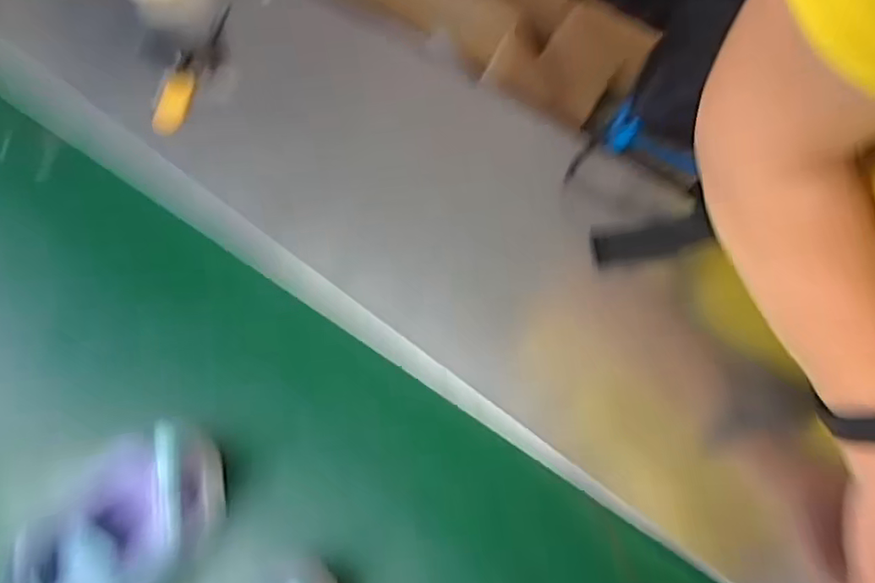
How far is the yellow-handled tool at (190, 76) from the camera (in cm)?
50.2
